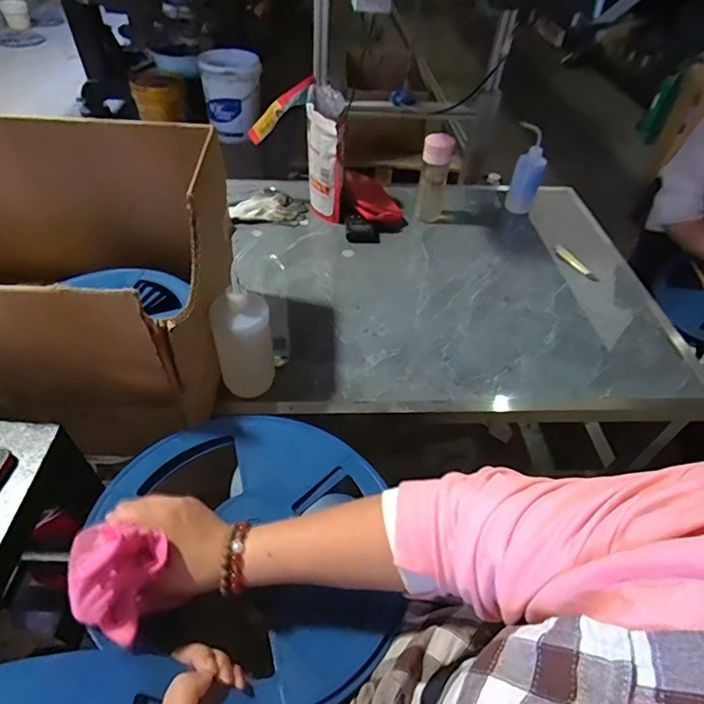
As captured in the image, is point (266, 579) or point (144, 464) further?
point (144, 464)

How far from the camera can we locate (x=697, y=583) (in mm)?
207

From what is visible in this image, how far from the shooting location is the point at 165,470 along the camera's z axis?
0.542 metres

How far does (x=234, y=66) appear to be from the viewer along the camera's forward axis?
236.4 centimetres

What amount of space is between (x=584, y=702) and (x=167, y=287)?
81.6 centimetres

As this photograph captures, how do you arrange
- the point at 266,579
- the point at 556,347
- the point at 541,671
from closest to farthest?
the point at 541,671 < the point at 266,579 < the point at 556,347

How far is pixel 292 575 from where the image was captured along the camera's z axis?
404 mm

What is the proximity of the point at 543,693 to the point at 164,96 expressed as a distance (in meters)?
2.797

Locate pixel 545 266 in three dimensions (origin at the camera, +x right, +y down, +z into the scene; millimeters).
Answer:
(477, -210, 1163)

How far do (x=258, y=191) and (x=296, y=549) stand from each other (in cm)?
105.6

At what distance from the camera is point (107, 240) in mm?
977

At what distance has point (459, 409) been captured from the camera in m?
0.825

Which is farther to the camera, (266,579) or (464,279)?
(464,279)

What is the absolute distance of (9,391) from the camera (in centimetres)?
59.6

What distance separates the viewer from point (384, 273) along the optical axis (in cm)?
109.8

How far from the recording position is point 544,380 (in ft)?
2.923

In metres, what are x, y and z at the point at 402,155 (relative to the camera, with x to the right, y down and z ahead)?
(0.266, -1.040, 2.491)

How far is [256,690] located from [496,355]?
2.262 feet

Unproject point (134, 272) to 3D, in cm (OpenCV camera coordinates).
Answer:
(-40.8, -15.0, 88.4)

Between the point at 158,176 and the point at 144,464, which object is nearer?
the point at 144,464

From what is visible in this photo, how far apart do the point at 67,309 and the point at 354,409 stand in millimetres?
459

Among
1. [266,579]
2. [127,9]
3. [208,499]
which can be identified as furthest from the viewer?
[127,9]

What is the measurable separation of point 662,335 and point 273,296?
87.3 cm
